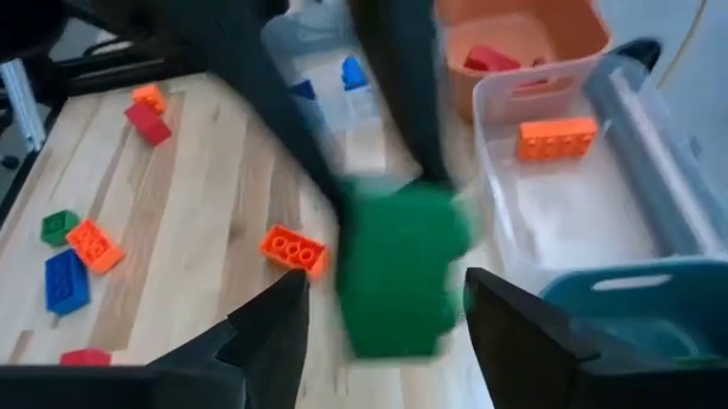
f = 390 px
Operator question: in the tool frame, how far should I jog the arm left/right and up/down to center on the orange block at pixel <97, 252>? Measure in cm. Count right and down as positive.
[-28.3, 12.7]
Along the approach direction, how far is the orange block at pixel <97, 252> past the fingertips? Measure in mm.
290
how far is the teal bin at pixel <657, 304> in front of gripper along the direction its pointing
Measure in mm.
150
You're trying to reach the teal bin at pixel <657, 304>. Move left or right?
right
